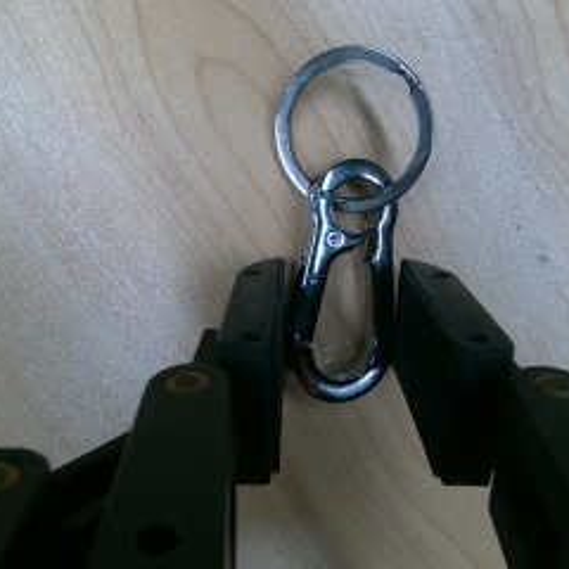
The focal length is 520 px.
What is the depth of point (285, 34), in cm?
9.8
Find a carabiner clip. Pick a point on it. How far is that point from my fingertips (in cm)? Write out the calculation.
Where the fingertips would meet: at (338, 323), depth ≈ 11.2 cm
Carabiner clip: at (330, 243), depth ≈ 8.9 cm
Forward = object depth - fingertip depth = 8.9 - 11.2 = -2.3 cm
Right of the fingertips ≈ -0.3 cm
Down from the fingertips ≈ -1.6 cm
Straight-line distance = √(forward² + right² + down²) = √((-2.3)² + (-0.3)² + (-1.6)²) = 2.8 cm
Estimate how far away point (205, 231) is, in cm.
10.4
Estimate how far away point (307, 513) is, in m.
0.12
